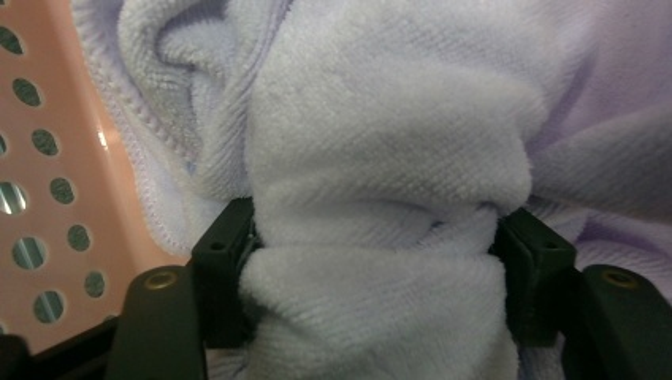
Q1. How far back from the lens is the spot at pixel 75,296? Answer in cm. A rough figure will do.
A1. about 10 cm

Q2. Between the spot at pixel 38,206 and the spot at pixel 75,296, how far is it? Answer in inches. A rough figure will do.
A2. about 1 in

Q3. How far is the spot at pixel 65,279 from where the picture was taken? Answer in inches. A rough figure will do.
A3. about 4 in

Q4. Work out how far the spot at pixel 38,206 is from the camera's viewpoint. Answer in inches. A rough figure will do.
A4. about 4 in

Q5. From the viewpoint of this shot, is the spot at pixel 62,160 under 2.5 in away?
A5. no

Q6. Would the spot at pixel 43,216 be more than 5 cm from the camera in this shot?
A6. yes

